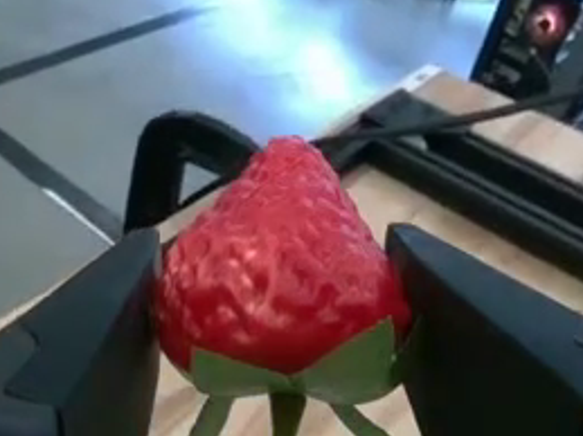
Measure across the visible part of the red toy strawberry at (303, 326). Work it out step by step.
True size ≈ 3.0 cm
Endpoints: (165, 351), (409, 308)
Apparent size = √((409 − 165)² + (351 − 308)²) = 248 px
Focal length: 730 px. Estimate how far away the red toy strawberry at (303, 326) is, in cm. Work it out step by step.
Distance from the camera = focal length × true size / apparent size = 730 × 3.0 / 248 = 8.8 cm
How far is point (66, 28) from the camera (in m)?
2.534
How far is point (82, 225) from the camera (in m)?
1.637
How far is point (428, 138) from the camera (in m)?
0.512
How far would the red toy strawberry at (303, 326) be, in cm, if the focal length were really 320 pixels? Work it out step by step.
Distance from the camera = focal length × true size / apparent size = 320 × 3.0 / 248 = 3.9 cm
